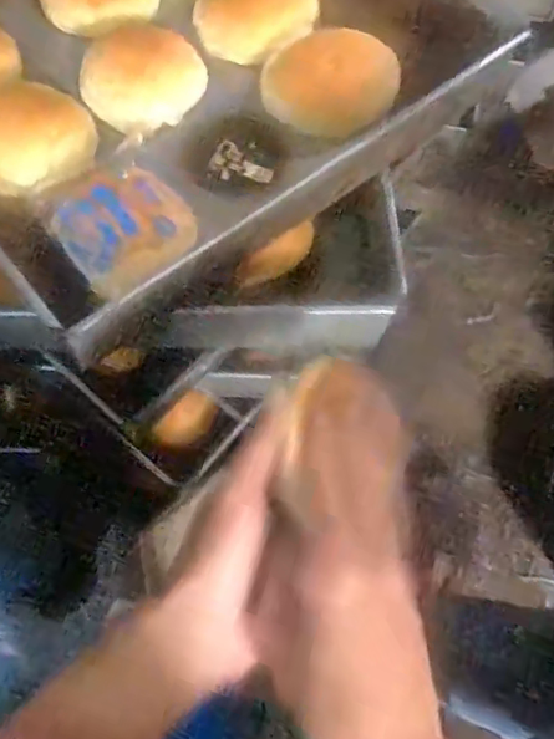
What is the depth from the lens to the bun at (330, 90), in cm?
54.4
